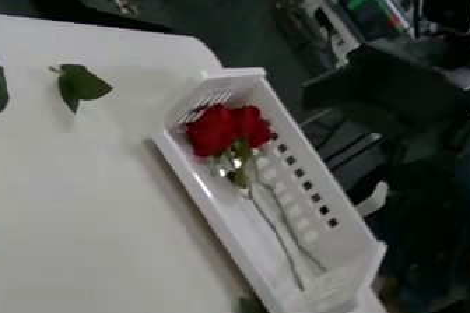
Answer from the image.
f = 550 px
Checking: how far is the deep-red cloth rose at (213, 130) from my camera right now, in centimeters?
~80.1cm
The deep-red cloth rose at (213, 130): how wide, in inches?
~2.9in
